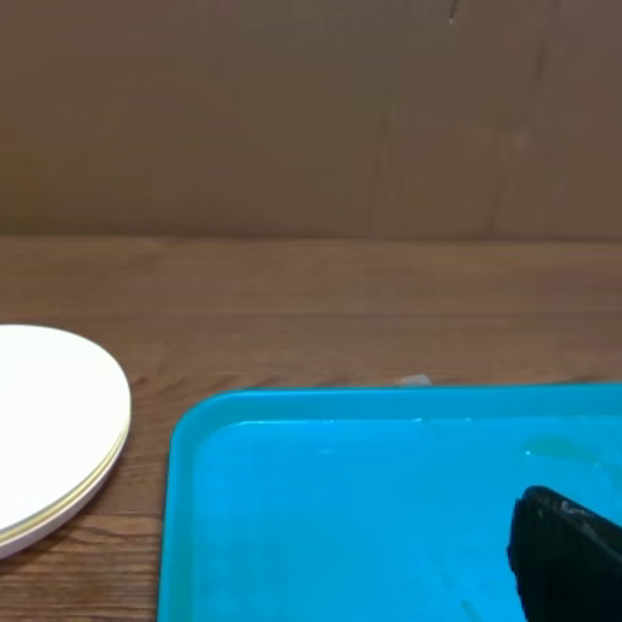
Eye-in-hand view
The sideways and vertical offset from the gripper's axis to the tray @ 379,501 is 3.0 in right and 6.1 in down.
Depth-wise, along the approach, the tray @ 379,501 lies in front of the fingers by 6.3 in.
